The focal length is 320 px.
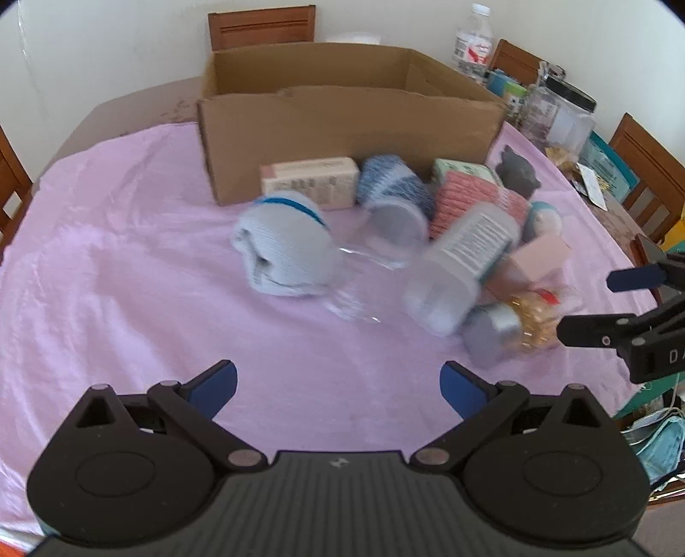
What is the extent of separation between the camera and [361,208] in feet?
0.94

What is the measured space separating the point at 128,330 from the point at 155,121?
39.7 cm

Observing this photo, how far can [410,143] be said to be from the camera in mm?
270

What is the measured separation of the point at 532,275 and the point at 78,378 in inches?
13.17

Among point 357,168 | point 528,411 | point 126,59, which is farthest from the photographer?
point 126,59

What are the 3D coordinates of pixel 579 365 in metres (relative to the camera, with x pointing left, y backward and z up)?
(-0.197, -0.201, -0.063)

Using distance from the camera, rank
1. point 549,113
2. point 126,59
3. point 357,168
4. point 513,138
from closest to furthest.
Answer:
point 357,168
point 549,113
point 513,138
point 126,59

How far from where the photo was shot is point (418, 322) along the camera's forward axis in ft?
0.71

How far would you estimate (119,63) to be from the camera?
0.74 m

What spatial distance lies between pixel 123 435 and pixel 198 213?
9.61 inches

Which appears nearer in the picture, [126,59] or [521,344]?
[521,344]

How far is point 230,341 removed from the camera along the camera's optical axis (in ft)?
0.65

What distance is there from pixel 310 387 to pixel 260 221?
0.11 metres

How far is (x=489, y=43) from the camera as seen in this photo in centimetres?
39.8

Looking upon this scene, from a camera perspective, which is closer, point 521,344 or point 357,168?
point 521,344

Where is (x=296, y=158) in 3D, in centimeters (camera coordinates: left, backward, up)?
(3.6, -25.4, 11.0)

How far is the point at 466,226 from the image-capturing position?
0.19 m

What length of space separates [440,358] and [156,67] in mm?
1305

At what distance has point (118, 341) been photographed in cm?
18.2

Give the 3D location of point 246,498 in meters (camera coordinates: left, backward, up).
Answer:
(0.017, -0.047, -0.038)

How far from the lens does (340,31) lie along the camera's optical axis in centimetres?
95.1

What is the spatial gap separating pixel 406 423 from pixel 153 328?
177 mm
